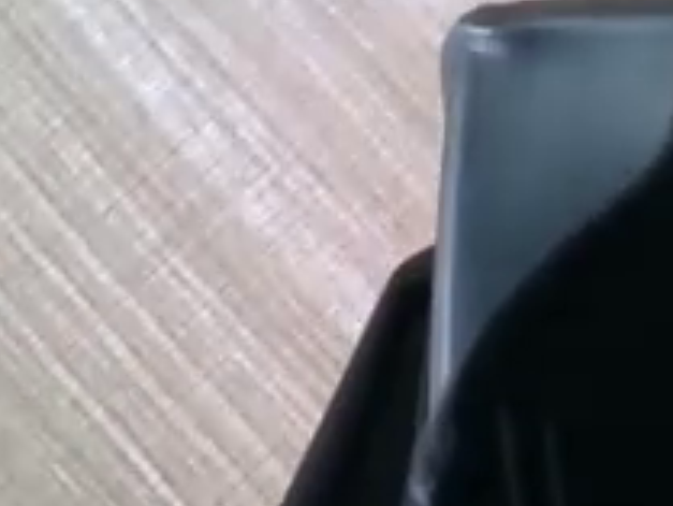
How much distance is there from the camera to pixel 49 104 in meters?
0.247

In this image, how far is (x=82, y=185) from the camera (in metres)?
0.241

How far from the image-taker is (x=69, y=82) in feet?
0.813

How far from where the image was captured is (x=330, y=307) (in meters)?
0.221

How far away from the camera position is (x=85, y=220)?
9.37 inches

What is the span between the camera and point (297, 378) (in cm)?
21.4

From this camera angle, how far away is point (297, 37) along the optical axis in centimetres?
24.0

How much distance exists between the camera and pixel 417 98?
232mm
